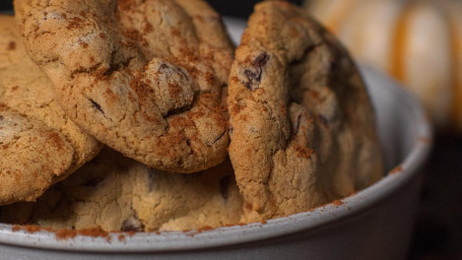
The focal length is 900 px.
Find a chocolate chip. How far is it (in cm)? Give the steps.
Location: (256, 71)
Edge pixels: (248, 87), (264, 53)
Apparent size = √((264 - 248)² + (87 - 53)²) = 38 px
Actual size ≈ 1.2 cm
Depth = focal length · actual size / apparent size = 900 · 1.2 / 38 = 28.4 cm
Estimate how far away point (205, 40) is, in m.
0.30
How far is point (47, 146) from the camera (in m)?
0.27
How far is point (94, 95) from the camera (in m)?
0.26
